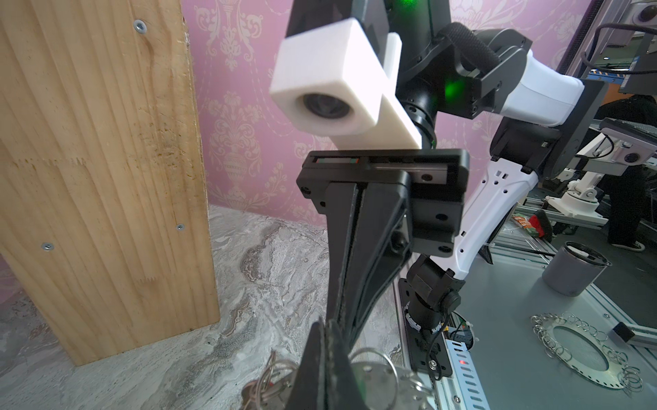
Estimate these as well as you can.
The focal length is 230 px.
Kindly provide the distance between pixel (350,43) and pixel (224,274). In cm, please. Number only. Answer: 55
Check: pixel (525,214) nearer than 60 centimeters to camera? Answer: no
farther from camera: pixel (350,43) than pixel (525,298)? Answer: no
